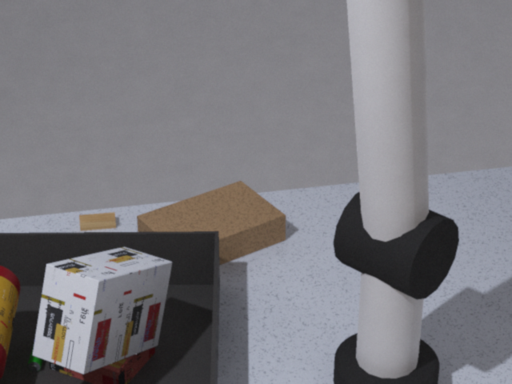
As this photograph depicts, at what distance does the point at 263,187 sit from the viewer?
289.7 cm

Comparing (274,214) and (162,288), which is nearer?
(162,288)

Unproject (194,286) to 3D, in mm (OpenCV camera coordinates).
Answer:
(-73, 111, 1304)

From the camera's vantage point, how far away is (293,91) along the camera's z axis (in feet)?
11.104

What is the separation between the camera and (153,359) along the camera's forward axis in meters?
1.191

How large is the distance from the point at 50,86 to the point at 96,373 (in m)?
2.374

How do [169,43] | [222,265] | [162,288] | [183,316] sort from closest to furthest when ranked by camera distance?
[162,288] < [183,316] < [222,265] < [169,43]

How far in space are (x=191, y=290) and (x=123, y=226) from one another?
169 millimetres

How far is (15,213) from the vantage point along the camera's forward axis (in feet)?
9.150

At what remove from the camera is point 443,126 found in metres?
3.193

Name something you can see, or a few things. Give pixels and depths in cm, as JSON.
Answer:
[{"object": "box", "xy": [101, 308], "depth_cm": 104.5}]

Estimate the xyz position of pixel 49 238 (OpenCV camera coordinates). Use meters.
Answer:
(-0.236, 0.053, 1.271)

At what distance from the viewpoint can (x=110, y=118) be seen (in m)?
3.230

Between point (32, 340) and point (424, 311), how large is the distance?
1.444 feet

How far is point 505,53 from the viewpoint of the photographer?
142.90 inches

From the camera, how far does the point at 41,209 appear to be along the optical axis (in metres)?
2.805

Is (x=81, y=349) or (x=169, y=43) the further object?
(x=169, y=43)

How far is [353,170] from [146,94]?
0.747 m
